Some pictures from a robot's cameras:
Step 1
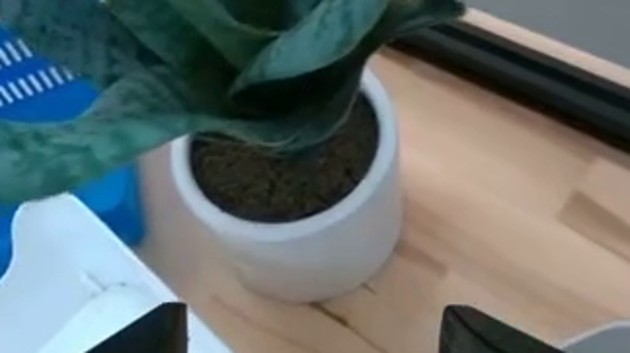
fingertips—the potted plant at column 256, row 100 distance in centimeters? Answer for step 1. 11.5
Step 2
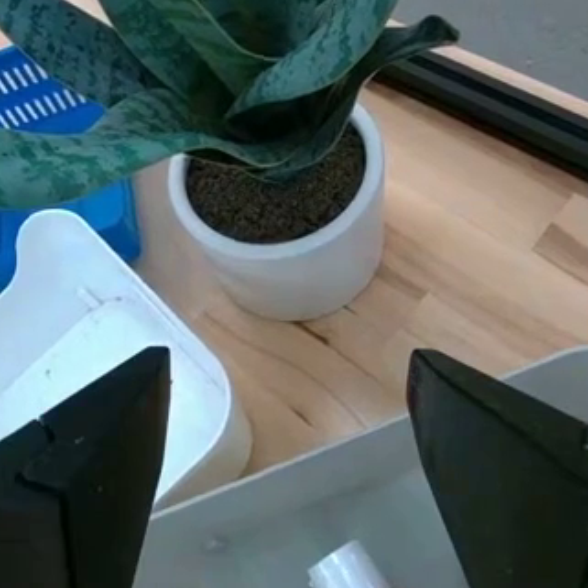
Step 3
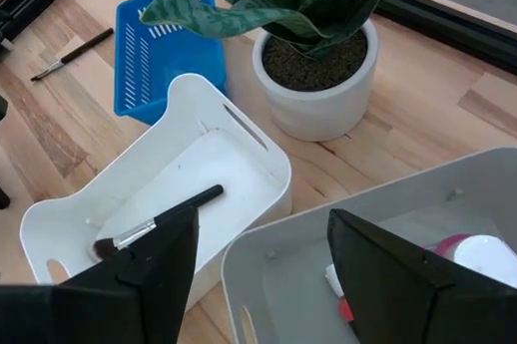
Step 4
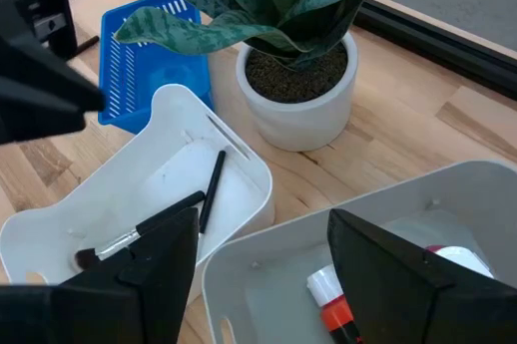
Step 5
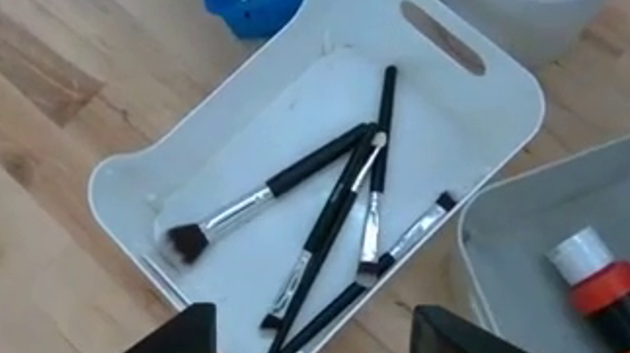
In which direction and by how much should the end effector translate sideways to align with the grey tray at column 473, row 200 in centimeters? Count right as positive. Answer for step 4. 15.2
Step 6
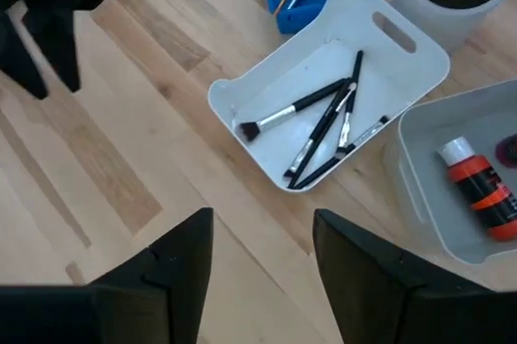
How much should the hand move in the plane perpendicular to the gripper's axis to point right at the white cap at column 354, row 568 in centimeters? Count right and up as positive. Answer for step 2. [3.4, -12.8]
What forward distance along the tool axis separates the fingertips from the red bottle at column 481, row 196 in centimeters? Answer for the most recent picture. 17.8
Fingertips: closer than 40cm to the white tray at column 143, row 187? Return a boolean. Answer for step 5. True
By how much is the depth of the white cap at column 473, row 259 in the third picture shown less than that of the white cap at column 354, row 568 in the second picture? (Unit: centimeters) 7.5
